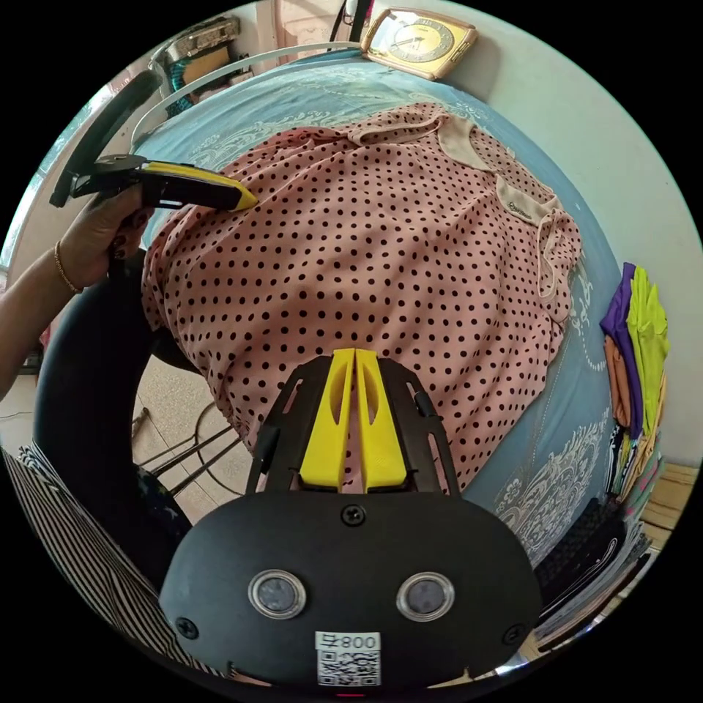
lens-to-spot at pixel column 359, row 220 distance:
15.9 cm.
camera-to-spot at pixel column 478, row 190 distance:
17.4 cm.
the spot at pixel column 400, row 274 depth:
15.7 cm.
measured depth of the spot at pixel column 255, row 203:
15.0 cm.
